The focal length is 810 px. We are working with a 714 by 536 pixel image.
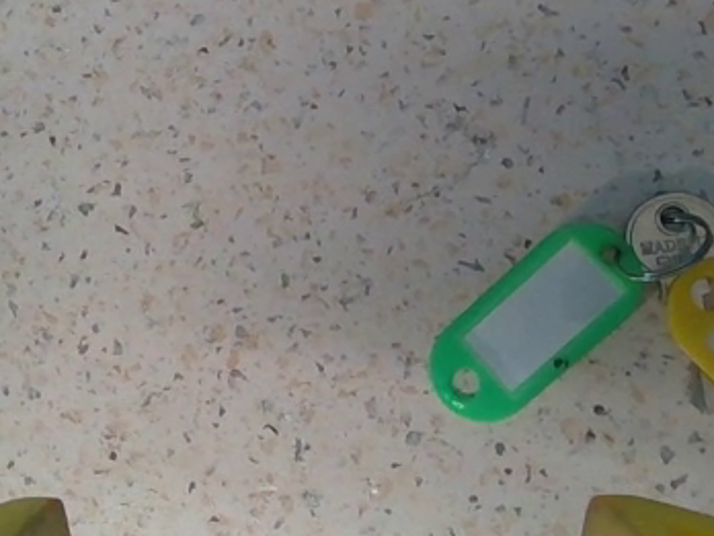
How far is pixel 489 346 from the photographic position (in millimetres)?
168

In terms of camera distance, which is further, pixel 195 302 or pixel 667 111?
pixel 195 302

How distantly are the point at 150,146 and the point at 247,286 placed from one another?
0.04 metres

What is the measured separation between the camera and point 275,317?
7.17 inches

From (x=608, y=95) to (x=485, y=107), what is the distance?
2.5 centimetres

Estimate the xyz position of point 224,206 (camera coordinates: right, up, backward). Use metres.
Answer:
(-0.031, 0.015, -0.188)

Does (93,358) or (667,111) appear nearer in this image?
(667,111)

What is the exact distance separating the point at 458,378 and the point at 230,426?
0.175 ft

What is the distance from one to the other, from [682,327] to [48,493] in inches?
5.91

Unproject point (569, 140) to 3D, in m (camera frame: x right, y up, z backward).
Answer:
(0.044, 0.026, -0.167)

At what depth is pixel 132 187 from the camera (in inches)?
7.67

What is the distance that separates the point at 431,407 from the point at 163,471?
6.6cm

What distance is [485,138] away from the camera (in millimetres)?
172

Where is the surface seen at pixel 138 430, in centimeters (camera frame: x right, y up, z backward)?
(-5.2, -3.9, -19.0)

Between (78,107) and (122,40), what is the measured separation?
21 millimetres

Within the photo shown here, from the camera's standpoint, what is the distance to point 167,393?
18.8 centimetres

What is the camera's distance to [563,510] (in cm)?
16.3

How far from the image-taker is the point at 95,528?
7.52 inches

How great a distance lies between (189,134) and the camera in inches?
7.54

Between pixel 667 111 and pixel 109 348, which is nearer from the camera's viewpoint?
pixel 667 111

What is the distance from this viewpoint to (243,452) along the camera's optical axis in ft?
0.60
